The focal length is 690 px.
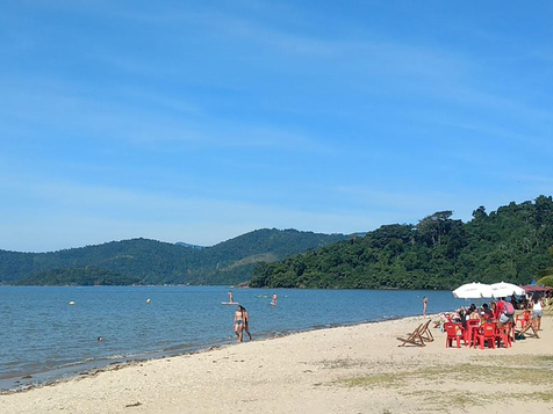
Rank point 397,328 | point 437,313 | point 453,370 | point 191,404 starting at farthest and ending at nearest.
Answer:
point 437,313, point 397,328, point 453,370, point 191,404

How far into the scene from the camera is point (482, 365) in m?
15.4

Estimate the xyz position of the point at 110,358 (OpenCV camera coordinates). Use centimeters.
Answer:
(-547, 504, 2273)

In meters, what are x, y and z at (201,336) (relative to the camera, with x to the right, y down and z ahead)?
(-3.48, 6.06, 31.95)

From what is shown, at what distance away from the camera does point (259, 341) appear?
26359 mm

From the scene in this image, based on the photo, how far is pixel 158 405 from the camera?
11699 mm

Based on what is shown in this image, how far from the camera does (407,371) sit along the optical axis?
14771mm

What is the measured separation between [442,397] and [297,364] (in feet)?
21.8

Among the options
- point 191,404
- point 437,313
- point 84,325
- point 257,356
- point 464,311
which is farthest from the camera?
point 437,313

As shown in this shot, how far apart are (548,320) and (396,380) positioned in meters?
23.7

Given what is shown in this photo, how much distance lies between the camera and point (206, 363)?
1836 cm

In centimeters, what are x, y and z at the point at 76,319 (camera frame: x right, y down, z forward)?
(-1339, 755, 4608)

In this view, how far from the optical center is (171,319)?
45.8 metres

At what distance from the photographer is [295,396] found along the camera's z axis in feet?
39.6

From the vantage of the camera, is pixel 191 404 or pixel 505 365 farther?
pixel 505 365

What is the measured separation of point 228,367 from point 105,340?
14.4 m

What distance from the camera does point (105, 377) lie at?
52.9 ft

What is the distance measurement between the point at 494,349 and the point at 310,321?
25573mm

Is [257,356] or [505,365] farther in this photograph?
[257,356]

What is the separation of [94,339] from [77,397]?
18.2 metres

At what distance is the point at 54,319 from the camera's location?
152 ft

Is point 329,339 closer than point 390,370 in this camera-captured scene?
No

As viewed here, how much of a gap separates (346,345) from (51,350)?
11.1 m
